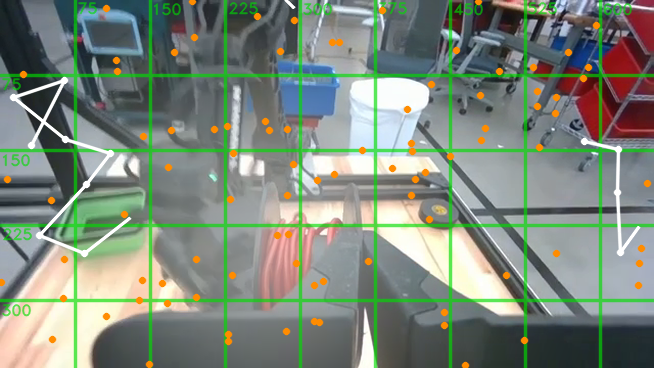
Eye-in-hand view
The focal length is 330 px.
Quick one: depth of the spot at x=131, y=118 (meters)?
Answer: 2.40 metres
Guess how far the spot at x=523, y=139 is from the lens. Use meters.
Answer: 3.00 metres
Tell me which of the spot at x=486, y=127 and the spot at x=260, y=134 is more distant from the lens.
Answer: the spot at x=486, y=127
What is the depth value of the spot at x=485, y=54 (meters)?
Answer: 3.47 metres
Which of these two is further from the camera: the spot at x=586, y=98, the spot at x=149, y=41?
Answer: the spot at x=586, y=98
